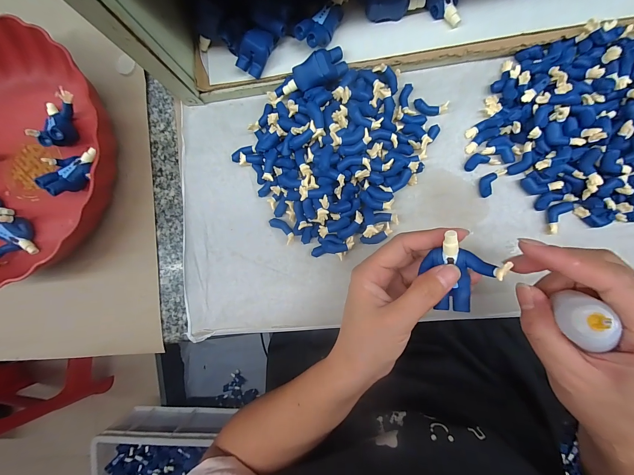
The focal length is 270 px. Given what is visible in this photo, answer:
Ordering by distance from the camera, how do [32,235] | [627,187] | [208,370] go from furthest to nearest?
[208,370] > [32,235] > [627,187]

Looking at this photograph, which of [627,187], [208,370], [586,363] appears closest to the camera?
[586,363]

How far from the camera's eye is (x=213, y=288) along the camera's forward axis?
26.6 centimetres

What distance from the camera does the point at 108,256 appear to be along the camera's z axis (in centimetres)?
28.3

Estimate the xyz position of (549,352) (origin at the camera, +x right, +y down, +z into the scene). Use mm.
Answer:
(128, 63, 148)

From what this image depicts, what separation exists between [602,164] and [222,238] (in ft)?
1.08

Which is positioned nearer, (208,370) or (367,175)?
(367,175)

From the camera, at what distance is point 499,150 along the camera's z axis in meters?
0.23

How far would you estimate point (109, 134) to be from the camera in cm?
25.0

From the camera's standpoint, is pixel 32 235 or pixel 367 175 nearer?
pixel 367 175

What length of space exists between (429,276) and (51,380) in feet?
5.27

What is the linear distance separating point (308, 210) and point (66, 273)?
0.26 metres

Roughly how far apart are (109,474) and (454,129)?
117.9 cm

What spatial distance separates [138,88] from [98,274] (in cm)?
20.6

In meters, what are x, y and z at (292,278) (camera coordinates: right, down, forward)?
(-0.023, 0.039, 0.257)

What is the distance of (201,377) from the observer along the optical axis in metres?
1.00

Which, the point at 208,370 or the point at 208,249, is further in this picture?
the point at 208,370

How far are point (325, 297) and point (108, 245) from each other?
23.0 centimetres

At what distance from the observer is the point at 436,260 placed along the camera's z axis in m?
0.18

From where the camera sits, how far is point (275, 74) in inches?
9.73

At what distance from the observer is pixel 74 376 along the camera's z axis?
2.995ft

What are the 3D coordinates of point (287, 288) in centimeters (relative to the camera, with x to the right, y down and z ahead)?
(-2.8, 4.9, 25.9)

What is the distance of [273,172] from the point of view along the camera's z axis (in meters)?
0.24
